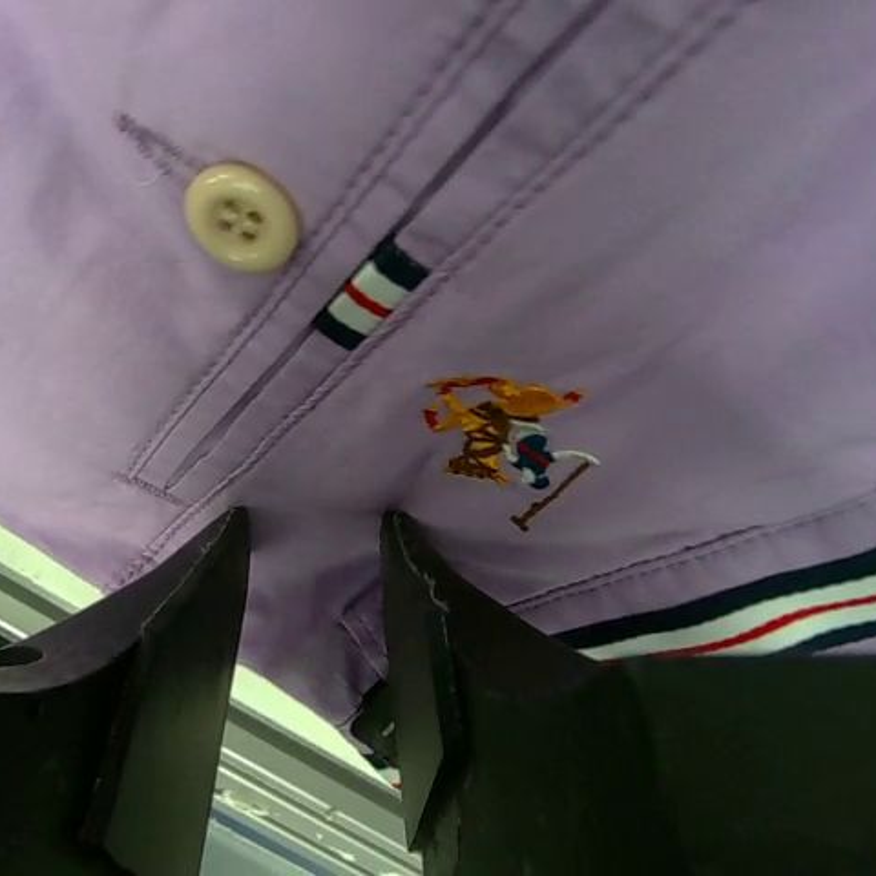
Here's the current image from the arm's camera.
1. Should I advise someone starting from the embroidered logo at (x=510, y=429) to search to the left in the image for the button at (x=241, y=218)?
yes
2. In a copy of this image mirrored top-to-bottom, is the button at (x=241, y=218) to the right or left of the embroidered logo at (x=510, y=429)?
left
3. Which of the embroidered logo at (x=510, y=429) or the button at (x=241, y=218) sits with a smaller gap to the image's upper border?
the button
